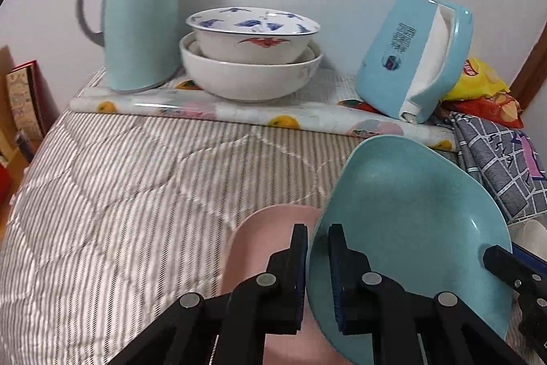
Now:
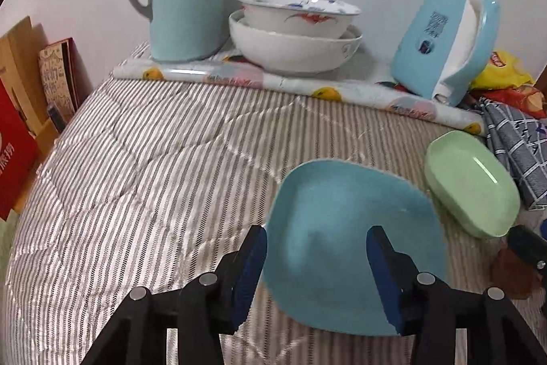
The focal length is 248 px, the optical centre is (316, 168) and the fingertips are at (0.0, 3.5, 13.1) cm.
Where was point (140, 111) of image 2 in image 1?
[96, 151]
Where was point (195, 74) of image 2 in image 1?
[148, 106]
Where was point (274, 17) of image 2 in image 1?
[225, 42]
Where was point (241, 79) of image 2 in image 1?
[193, 112]
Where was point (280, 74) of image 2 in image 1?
[235, 102]
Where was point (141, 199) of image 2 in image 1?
[102, 250]
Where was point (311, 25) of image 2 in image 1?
[264, 50]
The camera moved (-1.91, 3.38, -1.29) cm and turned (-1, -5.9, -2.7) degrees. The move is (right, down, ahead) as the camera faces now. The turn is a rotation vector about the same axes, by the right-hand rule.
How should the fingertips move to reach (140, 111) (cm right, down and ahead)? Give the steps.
Match in image 1: (96, 151)
Lens distortion: too large to triangulate
Estimated depth ~ 24.4 cm
Right of the camera ~ -21.7 cm
Down from the camera ~ -7.0 cm
Offset = (right, down, depth) - fingertips = (-21.7, -7.0, 24.4) - (0.0, 3.5, 13.1) = (-21.7, -10.5, 11.3) cm
If I closed now, would that point be between the fingertips? no
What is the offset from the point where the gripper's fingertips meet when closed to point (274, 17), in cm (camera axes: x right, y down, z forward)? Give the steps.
Match in image 1: (225, 42)
Lens distortion: too large to triangulate
Estimated depth ~ 25.0 cm
Right of the camera ~ -5.0 cm
Down from the camera ~ -17.7 cm
Offset = (right, down, depth) - fingertips = (-5.0, -17.7, 25.0) - (0.0, 3.5, 13.1) = (-5.0, -21.2, 11.9) cm
If I closed now, would that point be between the fingertips? no
